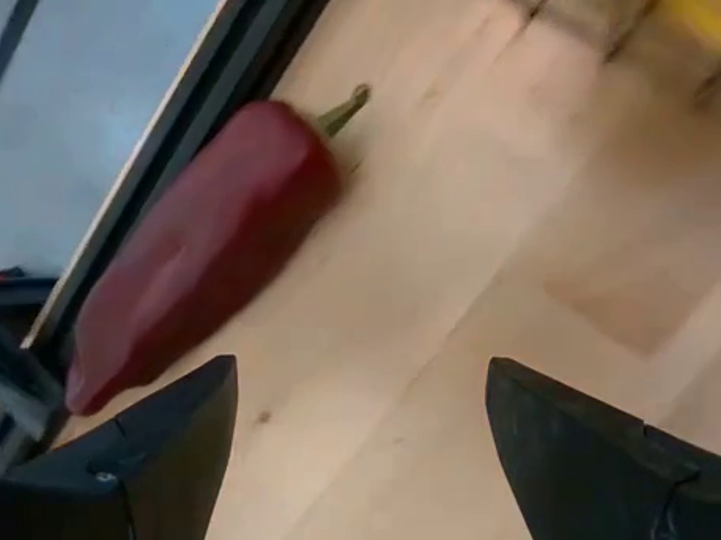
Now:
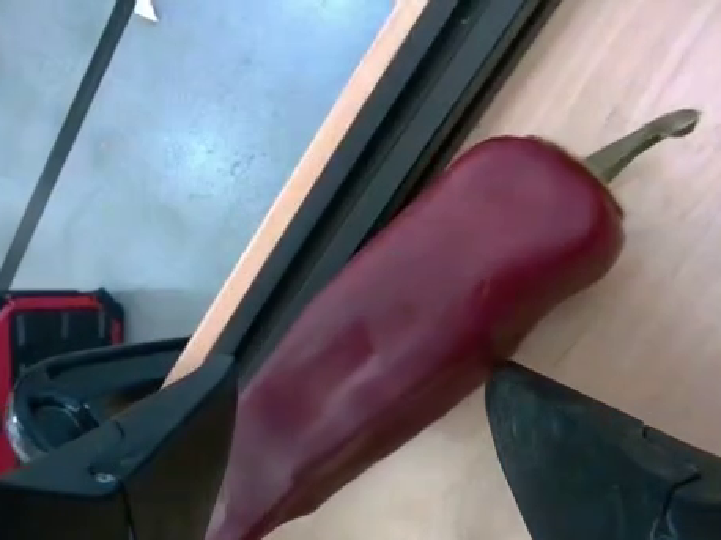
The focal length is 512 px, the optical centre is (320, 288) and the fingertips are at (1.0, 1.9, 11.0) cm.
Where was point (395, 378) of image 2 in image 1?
[195, 269]
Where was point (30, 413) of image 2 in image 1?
out of view
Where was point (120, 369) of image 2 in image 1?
[7, 294]
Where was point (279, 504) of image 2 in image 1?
[121, 372]
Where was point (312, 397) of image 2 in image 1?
[141, 283]
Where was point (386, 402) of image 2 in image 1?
[187, 283]
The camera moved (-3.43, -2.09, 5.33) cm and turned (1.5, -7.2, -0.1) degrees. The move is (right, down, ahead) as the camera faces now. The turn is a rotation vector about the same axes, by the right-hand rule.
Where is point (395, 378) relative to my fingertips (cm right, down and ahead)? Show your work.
Same point in image 1: (195, 269)
Lens distortion: small
Corrected for the turn = (195, 269) rotated by (-1.5, 7.2, 0.1) degrees = (262, 283)
Disparity in x = 262 − 395 = -133 px
Pixels from centre = 262 − 320 = -58 px
Depth = (focal length × move right − pixels from centre × move ahead) ÷ disparity = (512 × (-3.43) − (-58) × 5.33) ÷ (-133) = (-1756.16 − (-309.14)) ÷ (-133) = -1447.02 ÷ (-133) = 10.9 cm
Right of the camera = (x − centre x) × depth ÷ focal length = (395 − 320) × 10.9 ÷ 512 = 1.6 cm
Down from the camera = (y − centre y) × depth ÷ focal length = (378 − 288) × 10.9 ÷ 512 = 1.9 cm
From the fingertips = (right, down, depth) − fingertips = (1.6, 1.9, 10.9) − (1.0, 1.9, 11.0) = (0.6, 0.0, -0.1) cm
Between the fingers? yes
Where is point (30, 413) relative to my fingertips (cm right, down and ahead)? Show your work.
Same point in image 1: out of view, so can't triangulate
Estimated depth ≈ 15.2 cm
Right of the camera = (x − centre x) × depth ÷ focal length = (30 − 320) × 15.2 ÷ 512 = -8.6 cm
Down from the camera = (y − centre y) × depth ÷ focal length = (413 − 288) × 15.2 ÷ 512 = 3.7 cm
From the fingertips = (right, down, depth) − fingertips = (-8.6, 3.7, 15.2) − (1.0, 1.9, 11.0) = (-9.6, 1.8, 4.2) cm
Between the fingers? no
